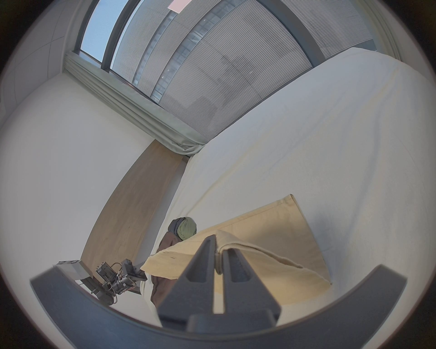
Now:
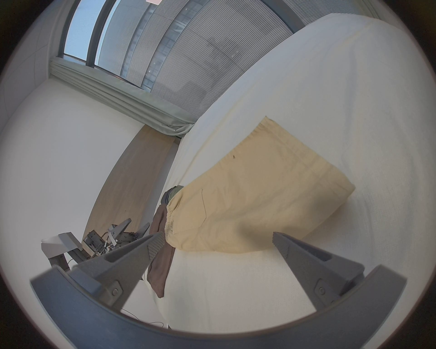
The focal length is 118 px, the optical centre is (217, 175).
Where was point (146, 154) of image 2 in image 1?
[154, 171]
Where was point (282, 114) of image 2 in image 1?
[300, 188]
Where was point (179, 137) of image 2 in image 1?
[188, 156]
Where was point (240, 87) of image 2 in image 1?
[256, 124]
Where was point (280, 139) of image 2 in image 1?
[295, 218]
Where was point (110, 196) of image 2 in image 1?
[115, 211]
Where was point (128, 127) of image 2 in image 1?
[138, 138]
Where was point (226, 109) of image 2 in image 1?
[242, 148]
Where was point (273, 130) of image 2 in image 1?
[290, 206]
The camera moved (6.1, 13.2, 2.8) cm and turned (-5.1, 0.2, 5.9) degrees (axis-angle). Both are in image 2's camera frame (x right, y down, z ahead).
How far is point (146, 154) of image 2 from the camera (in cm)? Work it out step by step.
Match in image 1: (154, 171)
Lens distortion: too large to triangulate
Depth by eye ≈ 103.1 cm
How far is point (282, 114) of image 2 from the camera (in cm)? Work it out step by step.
Match in image 1: (300, 188)
Lens distortion: too large to triangulate
Depth by eye ≈ 24.0 cm
